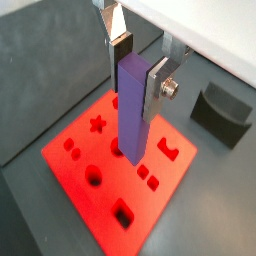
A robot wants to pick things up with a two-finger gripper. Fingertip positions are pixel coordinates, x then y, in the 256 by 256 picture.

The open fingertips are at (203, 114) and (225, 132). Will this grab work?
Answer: No

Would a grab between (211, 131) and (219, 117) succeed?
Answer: Yes

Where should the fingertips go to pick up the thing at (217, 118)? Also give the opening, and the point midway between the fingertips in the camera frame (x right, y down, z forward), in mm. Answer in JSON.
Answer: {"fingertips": [[188, 107], [215, 105]], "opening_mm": 71, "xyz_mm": [197, -43, 397]}

